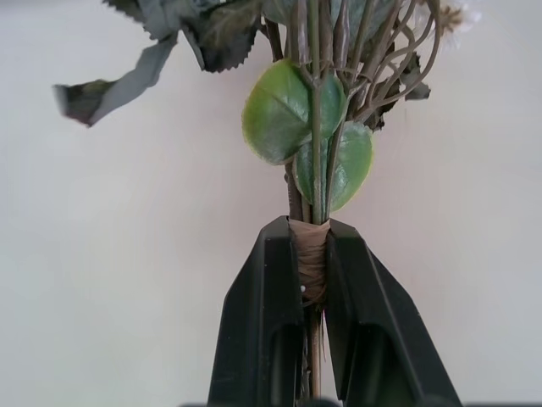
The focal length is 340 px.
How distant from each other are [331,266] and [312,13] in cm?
6.1

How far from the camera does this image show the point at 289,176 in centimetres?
9.1

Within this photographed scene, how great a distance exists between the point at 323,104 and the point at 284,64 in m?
0.01

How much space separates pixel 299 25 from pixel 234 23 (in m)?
0.02

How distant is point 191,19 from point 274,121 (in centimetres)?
3.5

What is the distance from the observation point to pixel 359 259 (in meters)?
0.08

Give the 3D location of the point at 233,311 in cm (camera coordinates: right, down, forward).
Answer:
(-0.8, 2.1, 6.6)

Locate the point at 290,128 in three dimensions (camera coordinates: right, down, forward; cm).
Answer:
(0.5, -2.0, 8.4)

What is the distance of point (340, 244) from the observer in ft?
0.27

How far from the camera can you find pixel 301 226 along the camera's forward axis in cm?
8.9

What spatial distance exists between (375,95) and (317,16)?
3.2cm

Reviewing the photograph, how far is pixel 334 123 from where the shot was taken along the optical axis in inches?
3.33

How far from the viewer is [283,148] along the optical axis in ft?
0.28

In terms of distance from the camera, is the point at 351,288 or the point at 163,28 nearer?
the point at 351,288

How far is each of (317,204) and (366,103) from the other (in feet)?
0.11

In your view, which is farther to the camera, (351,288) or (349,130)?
(349,130)

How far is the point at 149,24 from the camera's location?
8.9cm

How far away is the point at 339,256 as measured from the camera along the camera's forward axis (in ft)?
0.26

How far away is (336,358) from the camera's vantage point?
0.237 feet

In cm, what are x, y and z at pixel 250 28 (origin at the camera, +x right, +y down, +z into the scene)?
(-0.6, -4.9, 9.1)
